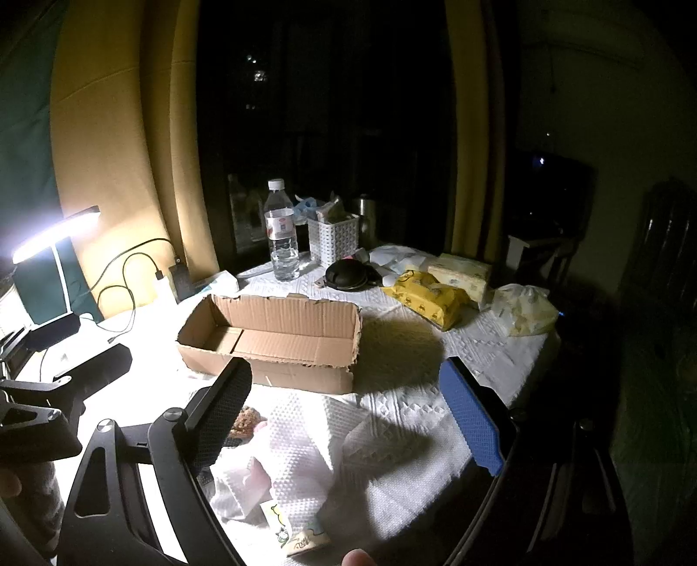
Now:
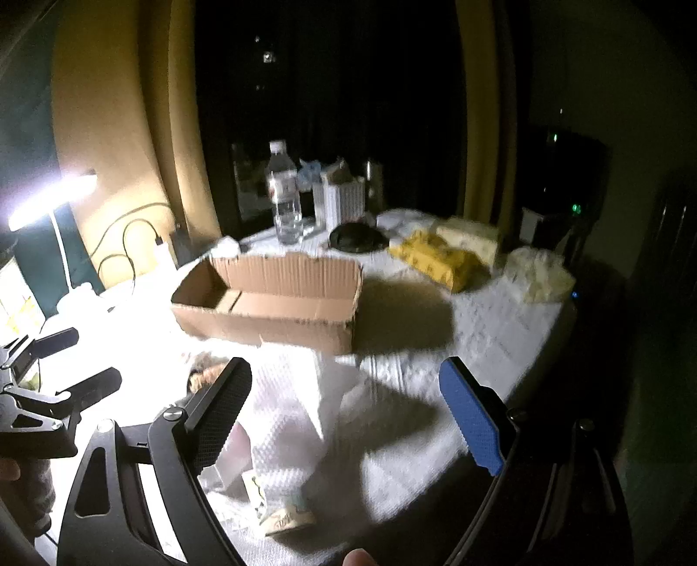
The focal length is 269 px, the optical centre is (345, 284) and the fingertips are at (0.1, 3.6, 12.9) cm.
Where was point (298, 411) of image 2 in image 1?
[309, 447]
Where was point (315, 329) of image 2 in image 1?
[319, 371]
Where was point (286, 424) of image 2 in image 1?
[300, 459]
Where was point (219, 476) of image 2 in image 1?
[239, 506]
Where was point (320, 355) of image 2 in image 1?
[327, 397]
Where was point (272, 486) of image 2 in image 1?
[294, 514]
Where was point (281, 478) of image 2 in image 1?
[300, 507]
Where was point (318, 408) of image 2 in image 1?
[328, 445]
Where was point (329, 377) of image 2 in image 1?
[336, 417]
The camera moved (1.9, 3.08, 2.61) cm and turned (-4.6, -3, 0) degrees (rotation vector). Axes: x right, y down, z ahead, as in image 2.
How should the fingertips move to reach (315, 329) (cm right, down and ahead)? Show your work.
Same point in image 1: (319, 371)
Lens distortion: small
Corrected for the turn = (319, 371) rotated by (4.6, 3, 0) degrees = (334, 347)
Shift in x = 334 − 315 = 19 px
Pixels from centre = 334 − 345 = -11 px
Depth = (focal length × move right − pixels from centre × move ahead) ÷ shift = (269 × 1.9 − (-11) × 2.61) ÷ 19 = (511.1 − (-28.71)) ÷ 19 = 539.81 ÷ 19 = 28.4 cm
Right of the camera = (x − centre x) × depth ÷ focal length = (315 − 345) × 28.4 ÷ 269 = -3.2 cm
Down from the camera = (y − centre y) × depth ÷ focal length = (329 − 284) × 28.4 ÷ 269 = 4.8 cm
Offset = (right, down, depth) − fingertips = (-3.2, 4.8, 28.4) − (0.1, 3.6, 12.9) = (-3.3, 1.2, 15.5) cm
Between the fingers? no
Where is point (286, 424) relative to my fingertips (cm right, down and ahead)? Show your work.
Same point in image 1: (300, 459)
Lens distortion: noticeable, but triangulation still works here
Corrected for the turn = (300, 459) rotated by (4.6, 3, 0) degrees = (316, 429)
Shift in x = 316 − 286 = 30 px
Pixels from centre = 316 − 345 = -29 px
Depth = (focal length × move right − pixels from centre × move ahead) ÷ shift = (269 × 1.9 − (-29) × 2.61) ÷ 30 = (511.1 − (-75.69)) ÷ 30 = 586.79 ÷ 30 = 19.6 cm
Right of the camera ≈ -4.8 cm
Down from the camera ≈ 11.5 cm
Offset = (right, down, depth) − fingertips = (-4.8, 11.5, 19.6) − (0.1, 3.6, 12.9) = (-4.9, 7.9, 6.7) cm
Between the fingers? no
